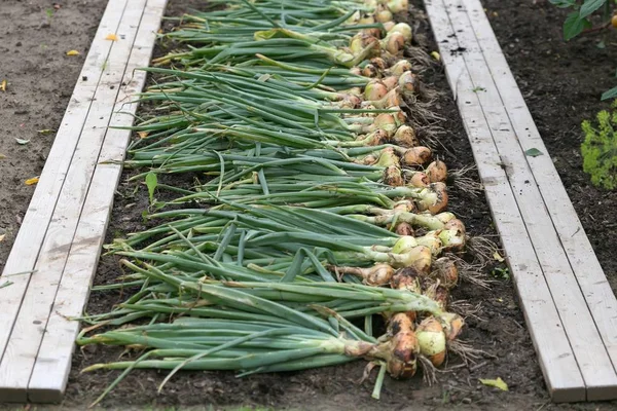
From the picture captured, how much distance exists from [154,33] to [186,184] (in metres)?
1.38

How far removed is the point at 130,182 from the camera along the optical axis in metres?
3.74

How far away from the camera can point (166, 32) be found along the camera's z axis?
16.4 ft

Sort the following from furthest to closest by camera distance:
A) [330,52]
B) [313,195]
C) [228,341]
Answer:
1. [330,52]
2. [313,195]
3. [228,341]

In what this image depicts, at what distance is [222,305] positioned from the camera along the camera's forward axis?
2.90 m

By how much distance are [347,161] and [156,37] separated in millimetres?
1723

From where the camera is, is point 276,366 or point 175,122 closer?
point 276,366

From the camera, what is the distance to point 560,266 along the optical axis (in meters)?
3.27

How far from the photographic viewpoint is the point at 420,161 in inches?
145

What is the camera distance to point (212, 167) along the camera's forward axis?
367 centimetres

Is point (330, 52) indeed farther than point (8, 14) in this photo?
No

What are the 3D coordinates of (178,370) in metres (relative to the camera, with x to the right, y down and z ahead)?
(-0.38, 0.49, 2.80)

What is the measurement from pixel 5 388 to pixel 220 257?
76cm

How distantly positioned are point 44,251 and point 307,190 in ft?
3.05

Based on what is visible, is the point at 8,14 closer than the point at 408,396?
No

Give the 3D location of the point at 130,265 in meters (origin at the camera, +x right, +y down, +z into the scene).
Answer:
(-0.58, 0.19, 3.07)

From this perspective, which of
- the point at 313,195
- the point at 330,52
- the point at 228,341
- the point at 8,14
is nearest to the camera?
the point at 228,341

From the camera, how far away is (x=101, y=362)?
2863 millimetres

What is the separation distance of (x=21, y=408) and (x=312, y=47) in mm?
2244

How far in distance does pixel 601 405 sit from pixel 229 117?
182cm

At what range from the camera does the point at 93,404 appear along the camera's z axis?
270cm

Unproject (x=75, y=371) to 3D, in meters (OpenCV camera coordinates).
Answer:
(-0.69, 0.49, 2.82)

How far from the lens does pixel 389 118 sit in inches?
152
